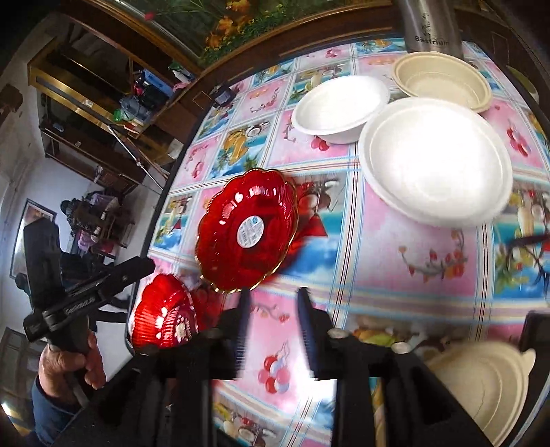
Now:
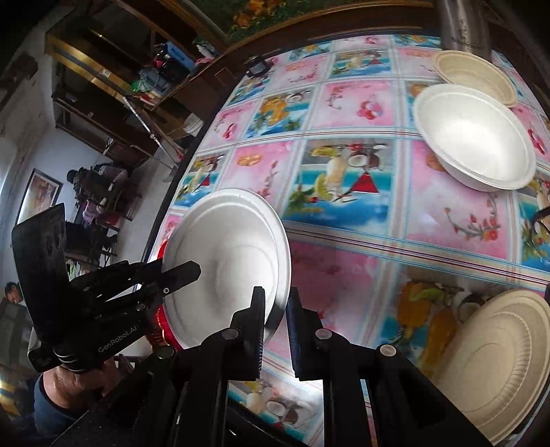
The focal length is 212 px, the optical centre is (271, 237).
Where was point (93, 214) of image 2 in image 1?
[88, 243]
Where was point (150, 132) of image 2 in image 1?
[136, 160]
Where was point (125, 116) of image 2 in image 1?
[112, 143]
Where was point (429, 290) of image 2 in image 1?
[378, 337]
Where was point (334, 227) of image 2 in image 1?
[284, 275]
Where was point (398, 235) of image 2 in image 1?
[346, 281]
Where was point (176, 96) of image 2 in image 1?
[157, 123]
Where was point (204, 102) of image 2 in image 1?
[184, 128]
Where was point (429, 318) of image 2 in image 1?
hidden
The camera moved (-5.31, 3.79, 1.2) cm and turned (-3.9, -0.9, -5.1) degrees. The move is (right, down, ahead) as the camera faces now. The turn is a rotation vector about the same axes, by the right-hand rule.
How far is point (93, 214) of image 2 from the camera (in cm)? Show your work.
Same point in image 1: (88, 243)
Lens distortion: too large to triangulate
Depth: about 244.9 cm
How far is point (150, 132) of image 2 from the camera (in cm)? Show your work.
Same point in image 1: (136, 160)
Lens distortion: too large to triangulate
Depth: about 171.4 cm
